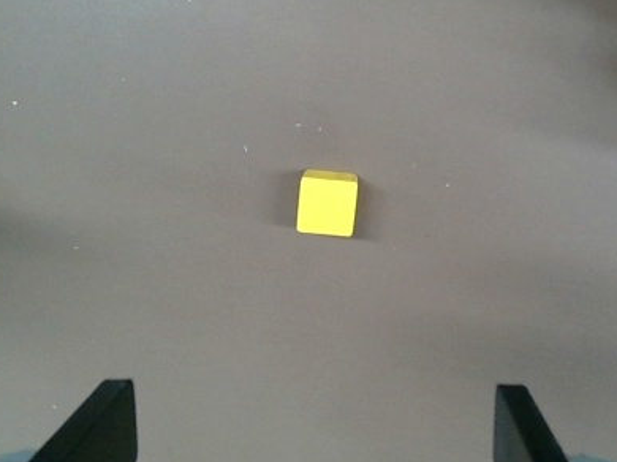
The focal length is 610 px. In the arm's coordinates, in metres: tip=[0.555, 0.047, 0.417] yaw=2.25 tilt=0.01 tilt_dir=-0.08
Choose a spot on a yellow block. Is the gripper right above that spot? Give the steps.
Yellow block: at (328, 196)
Spot straight below the gripper: (348, 191)
Error right in the image ≈ -0.018 m
Error up in the image ≈ -0.005 m
Image right, in the arm's axes = (cos(yaw), sin(yaw)) = (cos(2.25), sin(2.25)) = (-0.628, 0.778)
Image up, in the arm's axes = (-sin(yaw), cos(yaw)) = (-0.778, -0.628)
Move = error right × image right + error up × image up = -0.018 × (-0.628, 0.778) + (-0.005) × (-0.778, -0.628) = (0.015, -0.011) m
New position = tip + move = (0.555, 0.047) + (0.015, -0.011) = (0.570, 0.036) m
Distance to move = √(0.015² + (-0.011)²) = 0.019 m
Lined up (within 0.02 m)? 0.019 < 0.02, so yes
